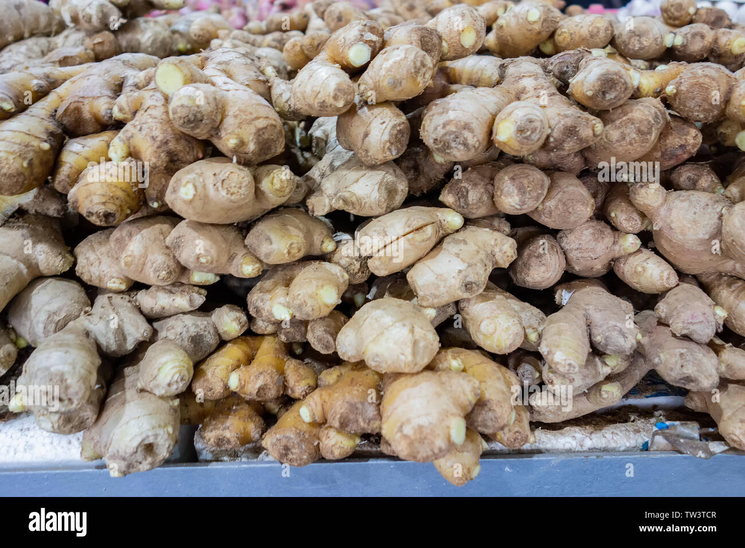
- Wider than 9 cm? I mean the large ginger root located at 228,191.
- no
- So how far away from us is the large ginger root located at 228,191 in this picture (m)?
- roughly 0.373 m
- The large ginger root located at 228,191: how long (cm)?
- roughly 9.0 cm
